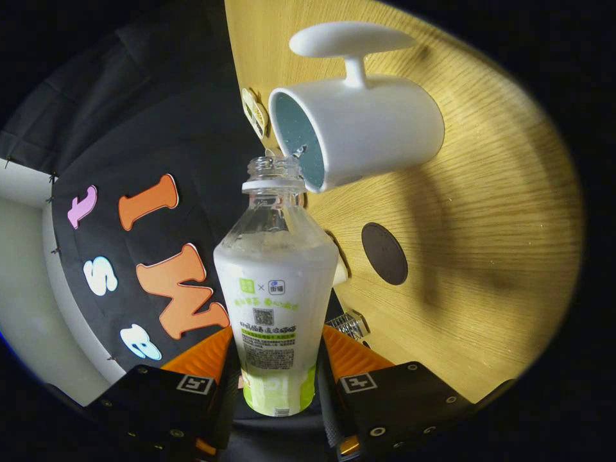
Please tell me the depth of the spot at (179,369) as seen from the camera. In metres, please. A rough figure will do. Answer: 0.06 metres.
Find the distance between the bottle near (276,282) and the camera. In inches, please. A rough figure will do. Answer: The camera is 3 inches from the bottle near (276,282).
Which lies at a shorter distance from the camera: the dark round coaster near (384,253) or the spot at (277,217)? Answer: Going with the spot at (277,217).
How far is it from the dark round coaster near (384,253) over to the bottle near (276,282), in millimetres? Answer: Looks like 236 millimetres.
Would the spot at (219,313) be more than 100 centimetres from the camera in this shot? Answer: No.
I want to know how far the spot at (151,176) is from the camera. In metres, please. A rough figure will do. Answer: Around 0.62 metres.
